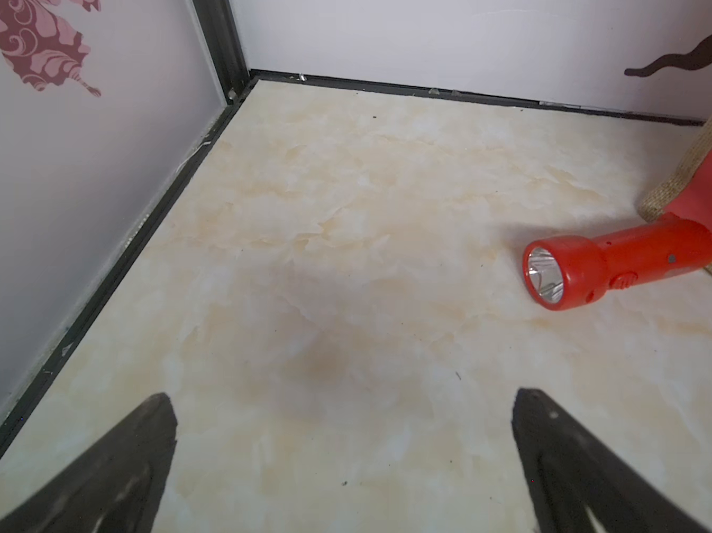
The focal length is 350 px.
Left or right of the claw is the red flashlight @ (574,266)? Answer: Right.
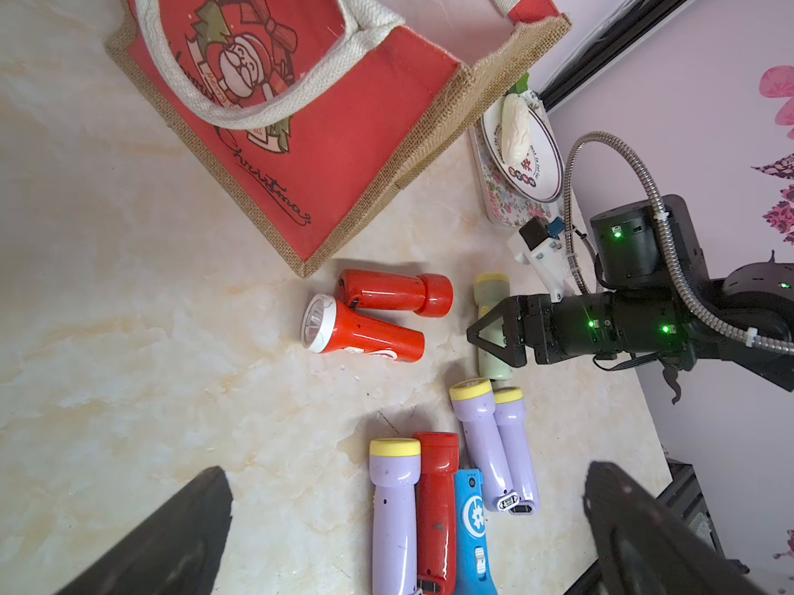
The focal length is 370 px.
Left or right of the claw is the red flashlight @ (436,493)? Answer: Right.
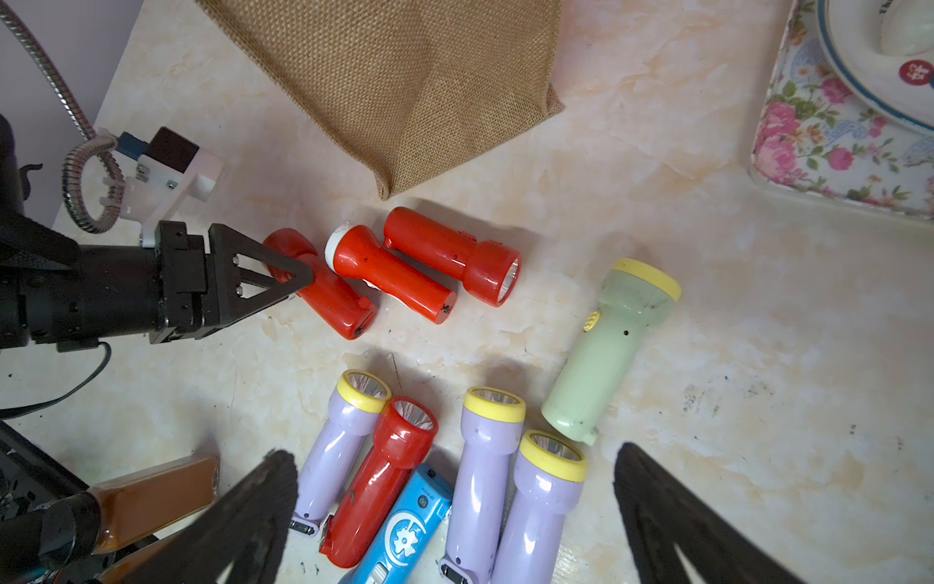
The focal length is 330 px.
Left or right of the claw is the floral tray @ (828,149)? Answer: Right.
